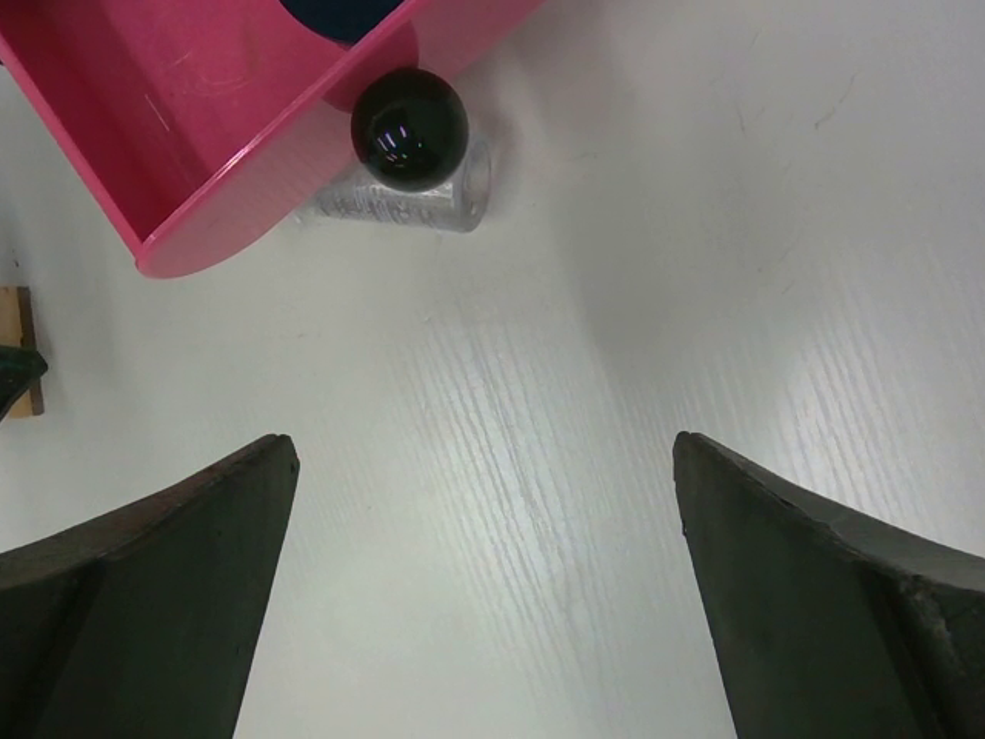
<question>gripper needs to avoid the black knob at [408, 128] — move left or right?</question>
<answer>Right</answer>
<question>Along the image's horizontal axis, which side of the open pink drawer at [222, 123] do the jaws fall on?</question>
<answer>Right</answer>
